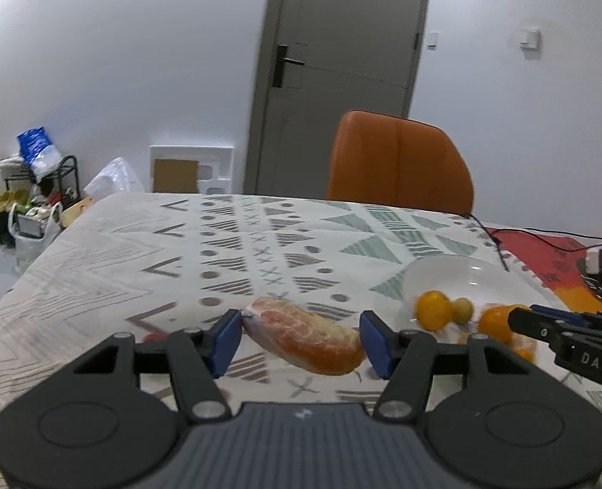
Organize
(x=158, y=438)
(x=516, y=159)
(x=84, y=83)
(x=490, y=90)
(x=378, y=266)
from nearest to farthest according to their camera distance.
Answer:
(x=158, y=438) → (x=378, y=266) → (x=516, y=159) → (x=490, y=90) → (x=84, y=83)

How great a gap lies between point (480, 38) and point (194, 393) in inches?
63.78

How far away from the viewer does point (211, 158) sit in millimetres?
1635

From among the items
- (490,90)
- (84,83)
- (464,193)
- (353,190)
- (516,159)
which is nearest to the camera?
(353,190)

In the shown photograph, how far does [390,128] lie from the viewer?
2.741 ft

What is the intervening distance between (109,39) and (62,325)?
172.9 cm

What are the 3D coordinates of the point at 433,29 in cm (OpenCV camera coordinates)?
(75.1, -121.7, 138.2)

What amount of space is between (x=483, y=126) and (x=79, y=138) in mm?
2075

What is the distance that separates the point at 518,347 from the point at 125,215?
0.525 meters

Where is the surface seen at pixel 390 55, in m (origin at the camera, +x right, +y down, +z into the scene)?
(0.514, -1.083, 1.545)

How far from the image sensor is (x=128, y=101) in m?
1.404

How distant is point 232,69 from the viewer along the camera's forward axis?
1448mm

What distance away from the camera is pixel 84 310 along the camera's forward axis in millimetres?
238

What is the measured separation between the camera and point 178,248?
0.360 meters

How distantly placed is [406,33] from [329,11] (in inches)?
18.87

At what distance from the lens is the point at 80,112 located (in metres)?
1.352

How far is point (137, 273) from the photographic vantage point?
0.304 m

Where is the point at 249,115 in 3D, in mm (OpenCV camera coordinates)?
(-276, -689, 1586)

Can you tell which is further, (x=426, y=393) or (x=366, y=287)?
(x=366, y=287)

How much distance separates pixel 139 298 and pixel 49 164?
1663 mm

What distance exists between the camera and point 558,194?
2.623 feet

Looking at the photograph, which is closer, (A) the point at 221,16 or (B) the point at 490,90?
(B) the point at 490,90

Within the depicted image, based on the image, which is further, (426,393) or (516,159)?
(516,159)
